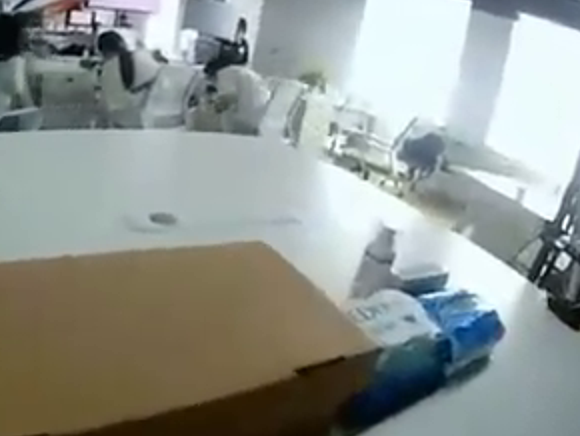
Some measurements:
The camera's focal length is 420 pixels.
So how far away from us is the box at column 117, row 359 in this picture in meters? Just the number.
0.191
Which has more distance from the camera: the point at column 259, row 15 or the point at column 521, row 247?
point at column 259, row 15
Find the distance between the box at column 117, row 359 and the point at column 469, row 131. (in meters) Just the number.
5.180
What is the distance between the camera and the point at column 279, row 379 in meters? Just the number.
0.214
Depth reading at the point at column 469, row 131 in meters? Just the number.
4.704
